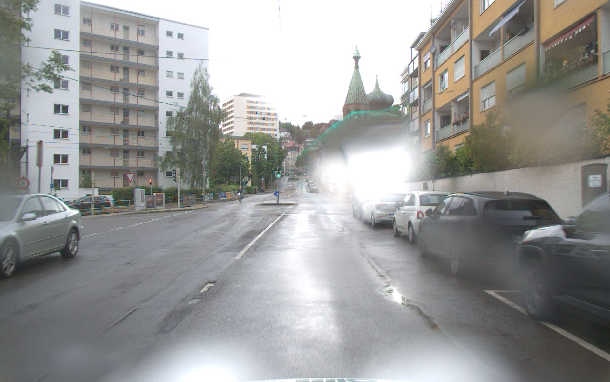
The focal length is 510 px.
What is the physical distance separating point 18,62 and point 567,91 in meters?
20.0

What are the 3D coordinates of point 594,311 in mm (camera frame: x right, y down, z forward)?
(2924, 1214, 5279)

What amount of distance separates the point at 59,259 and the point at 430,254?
8223 mm

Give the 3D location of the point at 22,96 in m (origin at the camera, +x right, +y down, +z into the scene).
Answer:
(-6.84, -2.06, 12.22)

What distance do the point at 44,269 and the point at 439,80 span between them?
116 ft

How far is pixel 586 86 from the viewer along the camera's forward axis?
19678 millimetres

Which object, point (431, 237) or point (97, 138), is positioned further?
point (97, 138)

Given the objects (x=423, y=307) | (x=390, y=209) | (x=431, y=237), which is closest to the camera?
(x=423, y=307)

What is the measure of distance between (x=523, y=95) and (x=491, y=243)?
1904 centimetres

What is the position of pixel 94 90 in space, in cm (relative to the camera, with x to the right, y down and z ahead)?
(-2907, -1257, 6934)

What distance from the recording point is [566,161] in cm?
1548

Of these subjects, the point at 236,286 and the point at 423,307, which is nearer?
the point at 423,307

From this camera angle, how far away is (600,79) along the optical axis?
18.9m

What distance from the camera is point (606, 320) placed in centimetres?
495

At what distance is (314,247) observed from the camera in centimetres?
1451

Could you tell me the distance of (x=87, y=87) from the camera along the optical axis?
6875 centimetres

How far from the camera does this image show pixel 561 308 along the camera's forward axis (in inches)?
230

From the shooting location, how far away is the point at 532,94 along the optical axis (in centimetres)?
2431

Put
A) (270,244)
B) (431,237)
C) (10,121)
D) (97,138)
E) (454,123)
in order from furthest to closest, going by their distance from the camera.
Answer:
(97,138) → (454,123) → (270,244) → (10,121) → (431,237)

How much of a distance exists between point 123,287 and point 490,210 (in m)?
6.44

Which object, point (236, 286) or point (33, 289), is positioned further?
point (33, 289)

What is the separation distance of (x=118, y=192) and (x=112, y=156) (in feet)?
42.6

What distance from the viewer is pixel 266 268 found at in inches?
433
